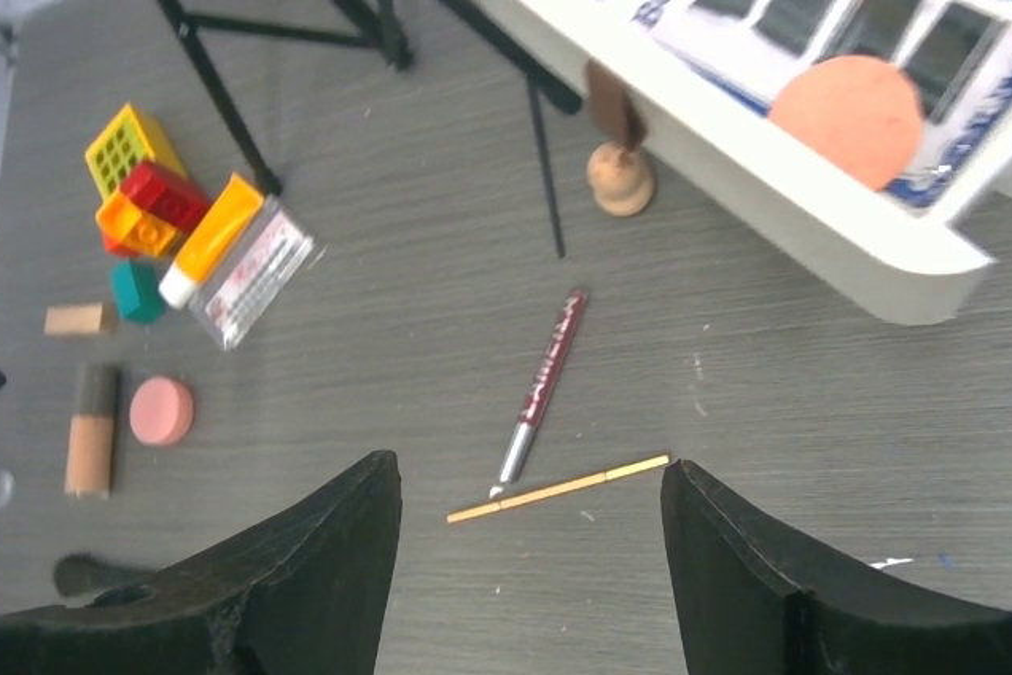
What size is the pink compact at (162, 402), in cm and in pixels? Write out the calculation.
Real span ≈ 5.4 cm
Edges: (156, 444), (166, 378)
Span in the image = √((166 − 156)² + (444 − 378)²) = 67 px
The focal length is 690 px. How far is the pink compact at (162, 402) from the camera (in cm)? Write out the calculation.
Depth = focal length × real span ÷ span in the image = 690 × 5.4 ÷ 67 = 55.6 cm
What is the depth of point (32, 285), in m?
0.669
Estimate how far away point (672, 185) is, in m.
0.443
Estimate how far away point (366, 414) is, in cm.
50.2
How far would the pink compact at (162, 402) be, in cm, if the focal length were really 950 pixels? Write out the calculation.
Depth = focal length × real span ÷ span in the image = 950 × 5.4 ÷ 67 = 76.6 cm
